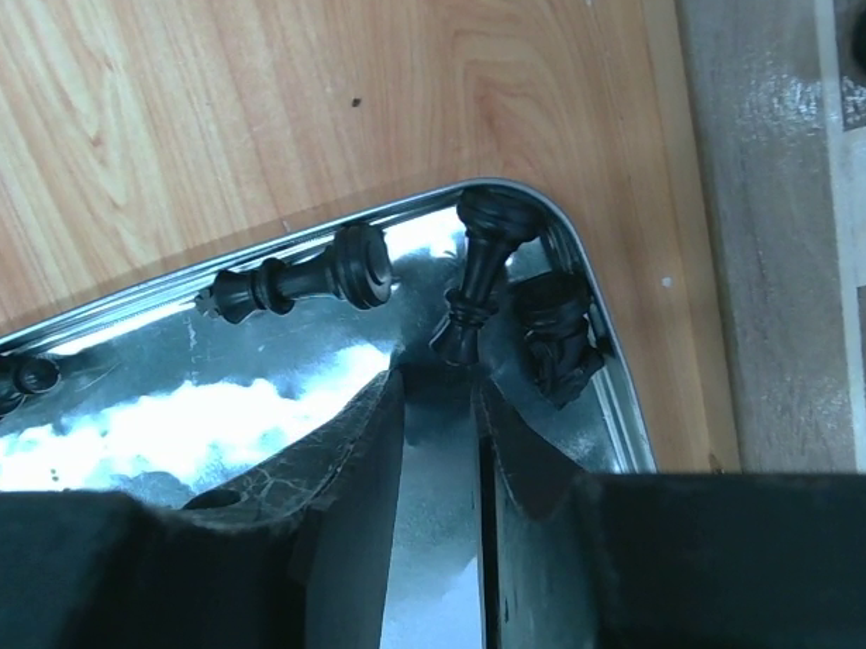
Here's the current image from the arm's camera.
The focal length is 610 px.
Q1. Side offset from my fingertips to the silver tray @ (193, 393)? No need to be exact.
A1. 6 cm to the left.

